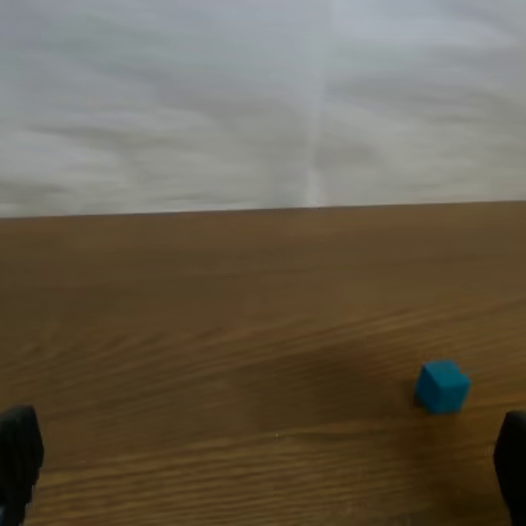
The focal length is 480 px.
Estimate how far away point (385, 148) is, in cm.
66.7
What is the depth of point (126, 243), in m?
0.55
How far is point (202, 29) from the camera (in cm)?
53.3
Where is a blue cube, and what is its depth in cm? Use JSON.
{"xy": [443, 386], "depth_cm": 33.7}
